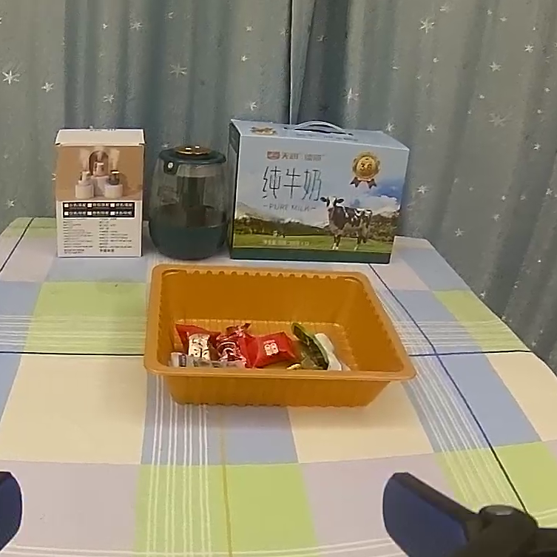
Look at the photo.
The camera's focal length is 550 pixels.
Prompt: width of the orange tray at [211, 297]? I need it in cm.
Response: About 27.4 cm.

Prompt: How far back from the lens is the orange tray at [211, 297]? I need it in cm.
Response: It's about 69.1 cm away.

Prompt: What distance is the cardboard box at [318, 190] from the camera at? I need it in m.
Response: The depth is 0.822 m.

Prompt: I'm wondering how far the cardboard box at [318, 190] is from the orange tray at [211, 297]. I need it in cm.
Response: Around 27.9 cm.

